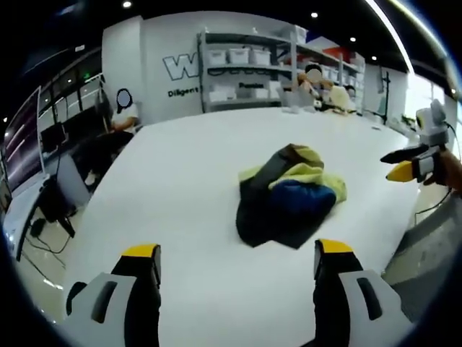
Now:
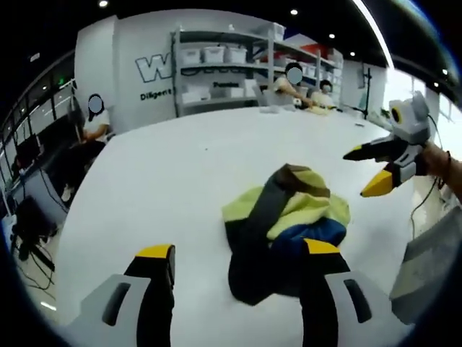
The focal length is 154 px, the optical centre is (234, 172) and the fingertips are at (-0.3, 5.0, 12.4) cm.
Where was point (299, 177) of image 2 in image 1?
[300, 153]
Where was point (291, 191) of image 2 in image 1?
[292, 162]
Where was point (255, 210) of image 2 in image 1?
[261, 171]
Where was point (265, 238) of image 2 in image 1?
[267, 188]
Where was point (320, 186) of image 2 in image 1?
[316, 160]
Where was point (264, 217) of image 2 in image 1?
[267, 175]
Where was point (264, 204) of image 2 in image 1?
[268, 168]
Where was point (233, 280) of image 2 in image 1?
[240, 221]
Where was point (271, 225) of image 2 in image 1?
[273, 180]
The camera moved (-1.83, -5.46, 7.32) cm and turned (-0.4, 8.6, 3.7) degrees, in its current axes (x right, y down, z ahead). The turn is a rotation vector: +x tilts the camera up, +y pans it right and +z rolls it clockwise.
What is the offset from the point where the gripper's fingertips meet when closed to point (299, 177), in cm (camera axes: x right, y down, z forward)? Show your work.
Same point in image 1: (300, 153)
Lens distortion: too large to triangulate
Depth ≈ 22.6 cm
Right of the camera ≈ 10.3 cm
Down from the camera ≈ 0.7 cm
From the fingertips = (right, down, depth) − fingertips = (10.3, 0.7, 22.6) − (-0.3, 5.0, 12.4) = (10.6, -4.3, 10.2) cm
Between the fingers? no
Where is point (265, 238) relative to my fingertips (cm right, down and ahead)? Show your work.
Same point in image 1: (267, 188)
Lens distortion: too large to triangulate
Depth ≈ 16.2 cm
Right of the camera ≈ 3.6 cm
Down from the camera ≈ 7.4 cm
From the fingertips = (right, down, depth) − fingertips = (3.6, 7.4, 16.2) − (-0.3, 5.0, 12.4) = (3.9, 2.4, 3.8) cm
Between the fingers? no
